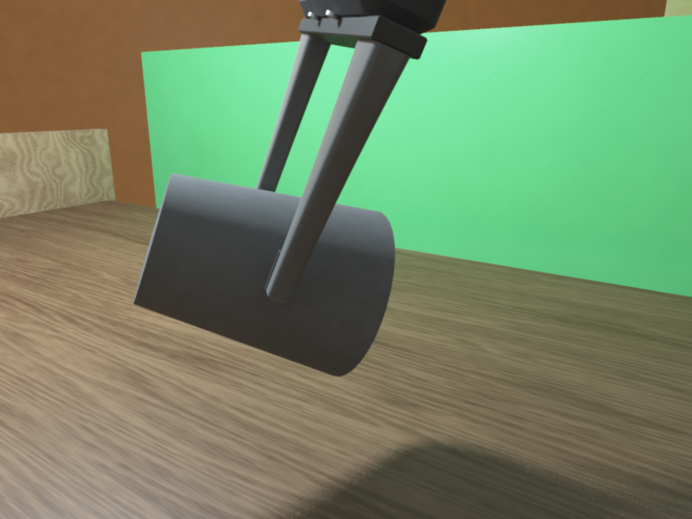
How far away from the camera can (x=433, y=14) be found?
5.73 inches

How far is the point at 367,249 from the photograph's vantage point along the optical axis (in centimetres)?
20.6

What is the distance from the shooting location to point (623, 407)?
306mm

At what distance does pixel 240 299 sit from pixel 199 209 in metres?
0.04

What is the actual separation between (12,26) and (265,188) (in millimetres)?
2394

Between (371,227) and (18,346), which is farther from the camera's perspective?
(18,346)

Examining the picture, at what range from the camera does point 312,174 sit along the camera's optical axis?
16.6 cm

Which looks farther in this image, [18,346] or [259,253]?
[18,346]

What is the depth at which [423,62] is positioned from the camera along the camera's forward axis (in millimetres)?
677

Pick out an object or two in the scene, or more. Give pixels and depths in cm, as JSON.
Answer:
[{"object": "cup", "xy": [236, 258], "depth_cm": 19.0}]

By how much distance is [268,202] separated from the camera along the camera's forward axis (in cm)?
20.4

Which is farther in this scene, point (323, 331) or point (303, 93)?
point (303, 93)

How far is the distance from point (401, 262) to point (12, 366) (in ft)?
1.20

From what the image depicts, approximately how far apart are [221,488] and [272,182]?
0.462ft

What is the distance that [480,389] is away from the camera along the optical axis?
324 millimetres

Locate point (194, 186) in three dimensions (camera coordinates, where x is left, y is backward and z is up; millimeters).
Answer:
(56, -197, 27)

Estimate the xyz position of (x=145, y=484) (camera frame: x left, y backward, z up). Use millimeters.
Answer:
(91, -243, -102)

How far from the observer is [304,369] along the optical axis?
1.141 feet
